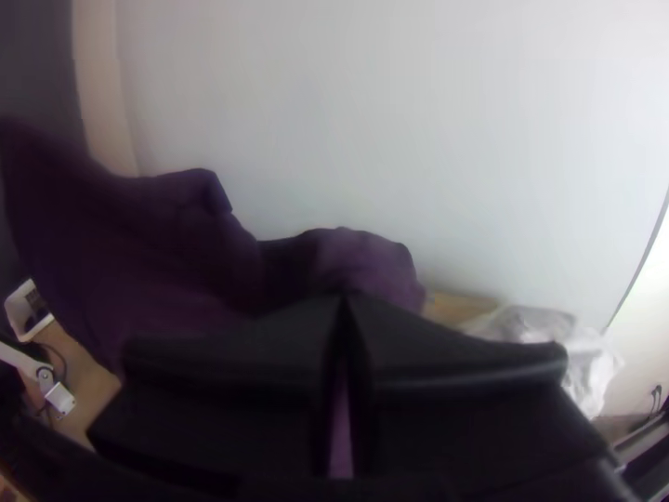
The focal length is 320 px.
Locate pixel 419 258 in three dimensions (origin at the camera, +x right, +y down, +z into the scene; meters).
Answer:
(0.233, 0.024, 0.859)

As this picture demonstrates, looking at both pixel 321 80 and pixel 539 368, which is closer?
pixel 539 368

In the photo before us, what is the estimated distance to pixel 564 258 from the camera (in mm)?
687

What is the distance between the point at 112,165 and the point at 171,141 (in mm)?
527

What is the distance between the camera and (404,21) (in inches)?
20.74

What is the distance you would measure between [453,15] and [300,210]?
656 millimetres

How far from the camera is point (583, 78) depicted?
0.439 metres

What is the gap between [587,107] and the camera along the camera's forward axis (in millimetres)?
469

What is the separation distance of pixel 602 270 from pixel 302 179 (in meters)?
0.892

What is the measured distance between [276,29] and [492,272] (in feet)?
2.787

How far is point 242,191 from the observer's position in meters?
0.961

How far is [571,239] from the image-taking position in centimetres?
65.1

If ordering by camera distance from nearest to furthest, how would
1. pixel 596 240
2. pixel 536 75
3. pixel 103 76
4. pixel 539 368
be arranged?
pixel 539 368
pixel 536 75
pixel 596 240
pixel 103 76

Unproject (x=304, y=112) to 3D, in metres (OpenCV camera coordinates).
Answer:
(-0.078, -0.341, 0.739)

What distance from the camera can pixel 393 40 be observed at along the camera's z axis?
0.561 m

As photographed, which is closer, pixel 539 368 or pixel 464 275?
pixel 539 368

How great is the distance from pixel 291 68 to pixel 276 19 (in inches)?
5.31

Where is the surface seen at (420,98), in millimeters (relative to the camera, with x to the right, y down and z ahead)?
(186, -328, 617)

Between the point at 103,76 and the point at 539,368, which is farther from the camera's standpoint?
the point at 103,76

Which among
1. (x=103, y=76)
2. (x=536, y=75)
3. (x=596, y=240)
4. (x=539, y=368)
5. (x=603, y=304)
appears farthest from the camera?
(x=103, y=76)

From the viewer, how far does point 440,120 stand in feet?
2.063

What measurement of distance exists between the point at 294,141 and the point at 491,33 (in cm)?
55.5

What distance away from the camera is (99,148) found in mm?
1190
